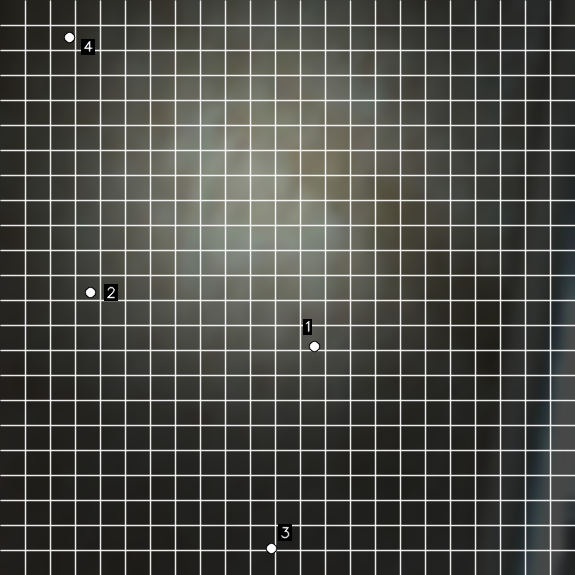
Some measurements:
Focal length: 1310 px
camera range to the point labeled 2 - 21.9 cm
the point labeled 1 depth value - 20.5 cm
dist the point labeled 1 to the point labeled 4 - 5.3 cm
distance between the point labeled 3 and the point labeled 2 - 4.3 cm
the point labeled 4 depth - 20.6 cm
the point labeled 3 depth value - 21.9 cm
